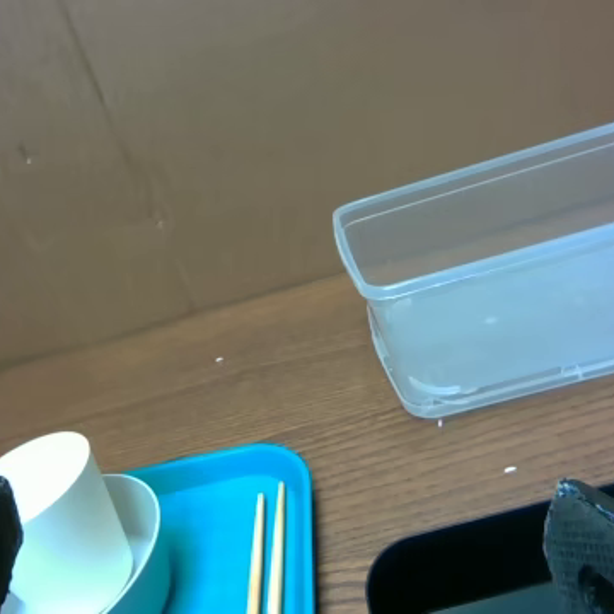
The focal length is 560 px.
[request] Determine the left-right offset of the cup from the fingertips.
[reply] 10.5 centimeters left.
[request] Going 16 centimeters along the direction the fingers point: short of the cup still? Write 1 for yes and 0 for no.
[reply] 0
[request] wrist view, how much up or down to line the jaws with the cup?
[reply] 16.1 centimeters down.
